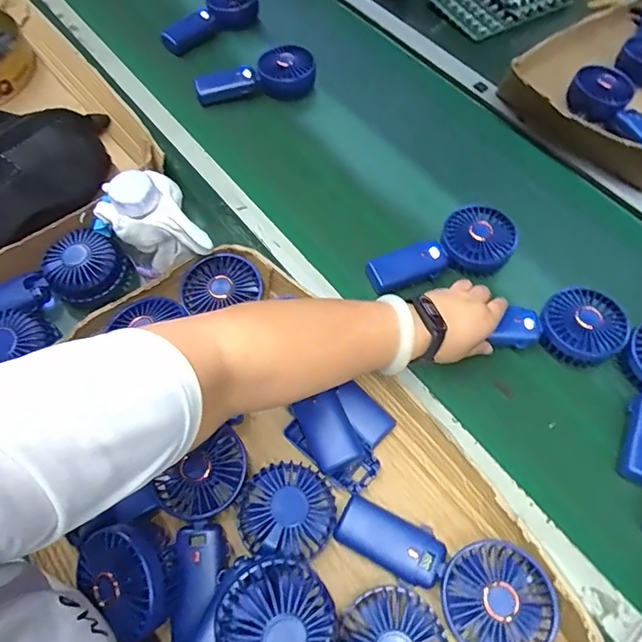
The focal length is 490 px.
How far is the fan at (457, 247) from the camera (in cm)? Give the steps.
Edges: (366, 264), (518, 236)
Actual size ~ 18.5 cm
Apparent size = sqrt((518 - 366)**2 + (264 - 236)**2) = 155 px
Distance from the camera = focal length * actual size / apparent size = 490 * 18.5 / 155 = 58.5 cm
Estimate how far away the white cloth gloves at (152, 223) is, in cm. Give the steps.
Edges: (119, 173), (175, 266)
Actual size ~ 11.2 cm
Apparent size = sqrt((175 - 119)**2 + (266 - 173)**2) = 109 px
Distance from the camera = focal length * actual size / apparent size = 490 * 11.2 / 109 = 50.3 cm
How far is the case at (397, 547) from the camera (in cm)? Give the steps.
Edges: (341, 515), (442, 570)
Actual size ~ 10.3 cm
Apparent size = sqrt((442 - 341)**2 + (570 - 515)**2) = 115 px
Distance from the camera = focal length * actual size / apparent size = 490 * 10.3 / 115 = 43.9 cm
